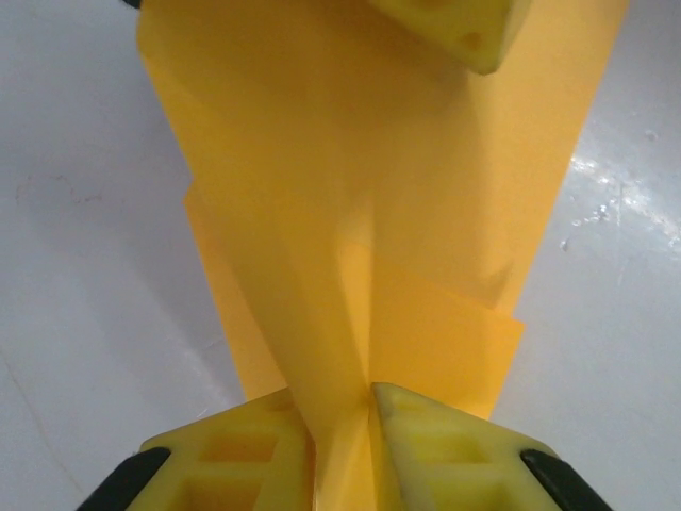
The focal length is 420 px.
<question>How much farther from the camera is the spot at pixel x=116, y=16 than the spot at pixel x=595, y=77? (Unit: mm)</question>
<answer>46 millimeters farther.</answer>
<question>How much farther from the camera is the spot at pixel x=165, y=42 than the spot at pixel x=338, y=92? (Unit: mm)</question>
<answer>23 millimeters farther.</answer>
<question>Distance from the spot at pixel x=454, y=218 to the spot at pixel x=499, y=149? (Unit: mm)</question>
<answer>The distance is about 22 millimeters.</answer>
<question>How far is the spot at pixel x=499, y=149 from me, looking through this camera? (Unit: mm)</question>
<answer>111 millimeters, roughly.</answer>
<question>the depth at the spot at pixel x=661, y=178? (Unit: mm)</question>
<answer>It's about 103 millimeters away.</answer>
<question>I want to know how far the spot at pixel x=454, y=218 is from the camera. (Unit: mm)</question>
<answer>It's roughly 109 millimeters from the lens.</answer>
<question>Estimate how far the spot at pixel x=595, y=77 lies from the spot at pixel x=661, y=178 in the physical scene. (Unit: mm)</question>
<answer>Estimated: 32 millimeters.</answer>
